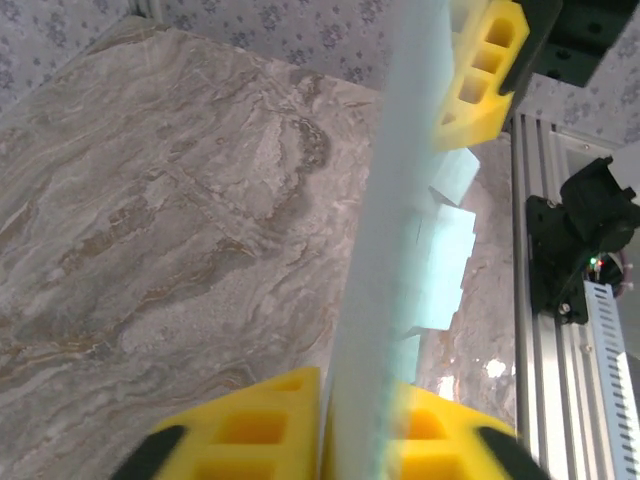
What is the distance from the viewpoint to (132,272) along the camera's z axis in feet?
1.404

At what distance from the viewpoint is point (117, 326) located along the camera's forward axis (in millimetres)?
393

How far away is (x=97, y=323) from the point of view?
39.1 centimetres

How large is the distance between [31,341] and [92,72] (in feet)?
1.395

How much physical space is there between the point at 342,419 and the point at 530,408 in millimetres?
442

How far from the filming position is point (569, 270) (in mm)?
494

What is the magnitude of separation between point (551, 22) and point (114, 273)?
17.12 inches

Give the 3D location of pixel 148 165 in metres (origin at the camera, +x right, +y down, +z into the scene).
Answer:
(-0.232, -0.099, 0.514)

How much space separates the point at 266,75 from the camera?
2.175 feet

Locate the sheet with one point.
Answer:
(400, 249)

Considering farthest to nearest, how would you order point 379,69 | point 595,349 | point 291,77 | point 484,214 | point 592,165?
point 379,69
point 291,77
point 484,214
point 595,349
point 592,165

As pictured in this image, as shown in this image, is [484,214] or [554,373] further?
[484,214]

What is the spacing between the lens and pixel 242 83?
2.099 feet

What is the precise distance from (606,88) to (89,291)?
2.688 ft

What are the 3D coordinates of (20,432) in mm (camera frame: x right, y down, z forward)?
(-259, 163, 331)

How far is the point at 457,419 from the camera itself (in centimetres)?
6.5

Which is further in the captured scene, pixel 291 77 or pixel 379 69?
pixel 379 69

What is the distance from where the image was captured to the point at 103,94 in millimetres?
572
